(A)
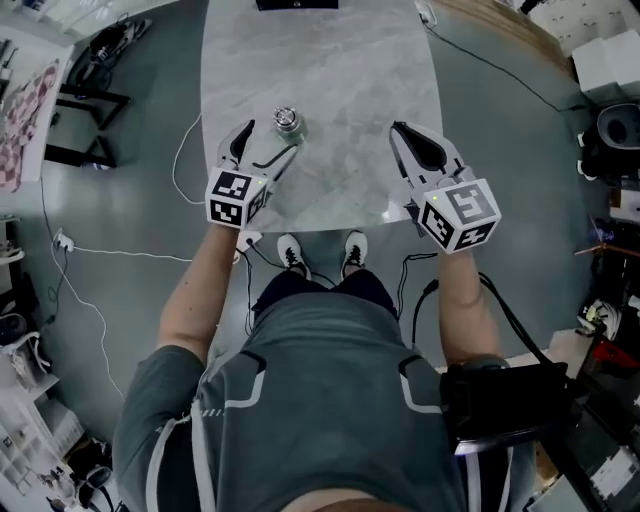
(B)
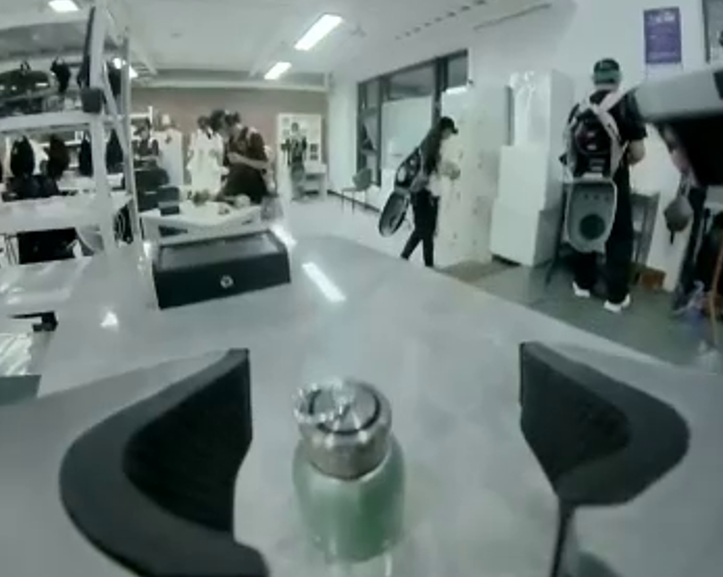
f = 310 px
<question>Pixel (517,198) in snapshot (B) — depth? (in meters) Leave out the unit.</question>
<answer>2.51</answer>
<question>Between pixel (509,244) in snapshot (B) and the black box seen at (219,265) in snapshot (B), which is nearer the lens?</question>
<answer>black box seen at (219,265) in snapshot (B)</answer>
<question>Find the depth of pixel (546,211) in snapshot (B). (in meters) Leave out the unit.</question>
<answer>2.35</answer>
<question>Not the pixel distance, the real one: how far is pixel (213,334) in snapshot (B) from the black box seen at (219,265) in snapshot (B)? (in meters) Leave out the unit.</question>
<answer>0.14</answer>
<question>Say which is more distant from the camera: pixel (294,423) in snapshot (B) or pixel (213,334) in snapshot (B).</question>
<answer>pixel (213,334) in snapshot (B)</answer>
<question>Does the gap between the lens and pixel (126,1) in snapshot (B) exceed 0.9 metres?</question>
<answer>yes</answer>
